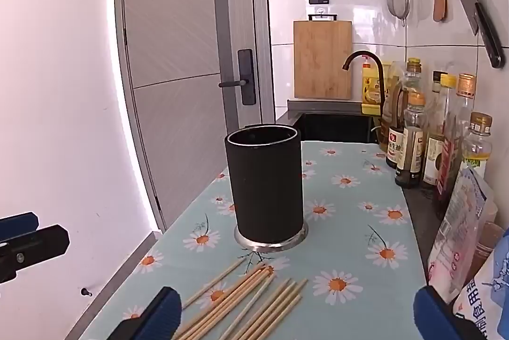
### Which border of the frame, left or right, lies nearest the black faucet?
Right

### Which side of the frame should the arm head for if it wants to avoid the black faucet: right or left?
Left

